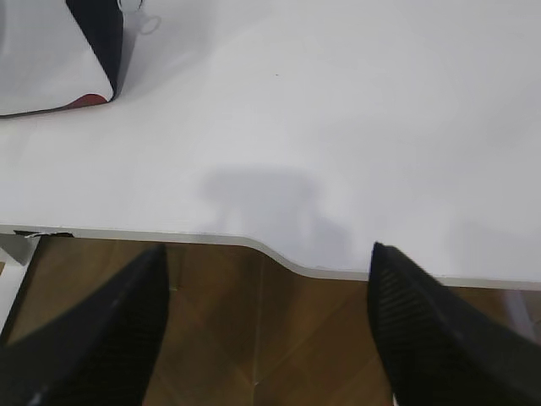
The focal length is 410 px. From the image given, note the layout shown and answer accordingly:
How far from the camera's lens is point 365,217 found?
34.9 cm

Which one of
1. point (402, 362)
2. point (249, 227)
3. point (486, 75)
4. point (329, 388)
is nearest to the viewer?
point (402, 362)

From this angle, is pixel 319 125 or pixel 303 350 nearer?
pixel 319 125

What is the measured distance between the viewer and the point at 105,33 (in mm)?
394

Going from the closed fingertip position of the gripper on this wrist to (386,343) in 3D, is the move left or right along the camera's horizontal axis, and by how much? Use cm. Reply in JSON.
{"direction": "right", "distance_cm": 3.1}

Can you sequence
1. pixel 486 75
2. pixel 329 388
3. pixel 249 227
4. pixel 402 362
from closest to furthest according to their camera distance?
1. pixel 402 362
2. pixel 249 227
3. pixel 486 75
4. pixel 329 388

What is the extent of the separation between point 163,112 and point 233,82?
80 millimetres

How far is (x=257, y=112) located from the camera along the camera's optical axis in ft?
1.36

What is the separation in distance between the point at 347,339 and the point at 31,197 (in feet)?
2.90

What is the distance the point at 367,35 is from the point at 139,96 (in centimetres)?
26.5

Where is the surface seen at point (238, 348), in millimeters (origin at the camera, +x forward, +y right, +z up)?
(1042, -84, -403)

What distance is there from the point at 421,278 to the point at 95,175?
13.24 inches

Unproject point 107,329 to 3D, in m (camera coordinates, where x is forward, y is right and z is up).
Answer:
(0.080, -0.031, -0.027)

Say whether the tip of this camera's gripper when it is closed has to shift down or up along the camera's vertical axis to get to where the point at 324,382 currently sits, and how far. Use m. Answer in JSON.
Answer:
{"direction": "down", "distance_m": 0.440}

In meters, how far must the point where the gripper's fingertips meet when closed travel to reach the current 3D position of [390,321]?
0.04

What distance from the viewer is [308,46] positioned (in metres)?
0.47

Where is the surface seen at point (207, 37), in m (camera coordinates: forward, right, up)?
(0.478, -0.074, 0.172)

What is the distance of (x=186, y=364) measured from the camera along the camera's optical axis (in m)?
1.02

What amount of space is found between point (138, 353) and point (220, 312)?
1.04m

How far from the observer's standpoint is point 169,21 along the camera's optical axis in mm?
493

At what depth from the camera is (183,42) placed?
47.2 centimetres

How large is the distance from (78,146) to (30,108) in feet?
0.19

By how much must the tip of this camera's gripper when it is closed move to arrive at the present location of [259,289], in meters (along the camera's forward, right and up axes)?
(1.001, -0.033, -0.250)

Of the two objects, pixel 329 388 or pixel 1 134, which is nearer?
pixel 1 134

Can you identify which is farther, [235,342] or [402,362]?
[235,342]

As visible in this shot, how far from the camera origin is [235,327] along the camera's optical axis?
42.13 inches

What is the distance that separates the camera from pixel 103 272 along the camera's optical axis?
116.2cm
